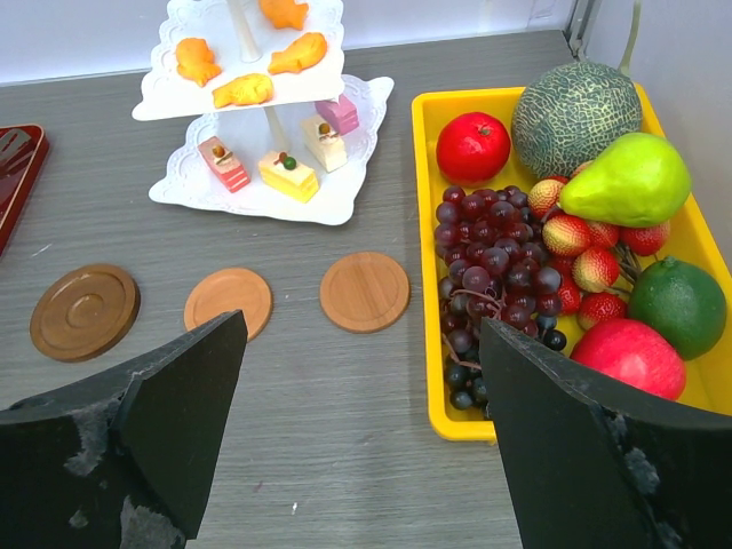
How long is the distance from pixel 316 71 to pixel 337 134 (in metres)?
0.098

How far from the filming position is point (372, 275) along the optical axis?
0.451 metres

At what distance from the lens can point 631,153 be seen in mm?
333

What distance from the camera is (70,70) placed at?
706mm

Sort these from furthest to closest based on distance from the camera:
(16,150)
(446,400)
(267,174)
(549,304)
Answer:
(16,150), (267,174), (446,400), (549,304)

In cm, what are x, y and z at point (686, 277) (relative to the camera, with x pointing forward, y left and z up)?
(33.0, -23.7, -0.2)

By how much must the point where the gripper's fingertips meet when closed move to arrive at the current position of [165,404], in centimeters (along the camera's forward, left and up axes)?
(-5.5, 4.0, -1.0)

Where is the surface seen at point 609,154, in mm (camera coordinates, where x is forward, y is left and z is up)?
(346, -188, 93)

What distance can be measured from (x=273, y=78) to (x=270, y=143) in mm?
147

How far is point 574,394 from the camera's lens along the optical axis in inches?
3.25

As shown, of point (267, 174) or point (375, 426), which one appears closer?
point (375, 426)

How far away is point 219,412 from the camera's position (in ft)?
0.421

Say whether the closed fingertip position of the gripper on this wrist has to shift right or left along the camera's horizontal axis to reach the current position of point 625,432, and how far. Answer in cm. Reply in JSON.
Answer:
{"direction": "right", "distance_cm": 4.1}

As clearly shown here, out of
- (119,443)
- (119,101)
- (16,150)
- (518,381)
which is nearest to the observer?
(119,443)

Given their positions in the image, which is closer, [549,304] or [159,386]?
[159,386]

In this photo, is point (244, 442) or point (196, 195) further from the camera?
point (196, 195)

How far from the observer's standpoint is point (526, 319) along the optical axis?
0.329m

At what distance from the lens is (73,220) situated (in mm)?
535

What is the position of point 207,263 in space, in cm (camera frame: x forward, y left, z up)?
(48.4, 17.3, 1.1)

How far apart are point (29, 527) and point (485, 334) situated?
11.9 cm

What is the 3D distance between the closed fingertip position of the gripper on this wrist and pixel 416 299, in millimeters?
295

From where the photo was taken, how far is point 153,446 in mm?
90

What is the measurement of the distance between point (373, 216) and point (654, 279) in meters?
0.274

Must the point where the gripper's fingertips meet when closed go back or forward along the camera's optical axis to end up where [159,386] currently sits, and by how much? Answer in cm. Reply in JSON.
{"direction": "back", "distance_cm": 5.8}

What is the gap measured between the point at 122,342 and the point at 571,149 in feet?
1.538

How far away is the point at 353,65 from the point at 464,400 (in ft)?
1.653

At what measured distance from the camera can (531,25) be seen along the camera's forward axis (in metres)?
0.669
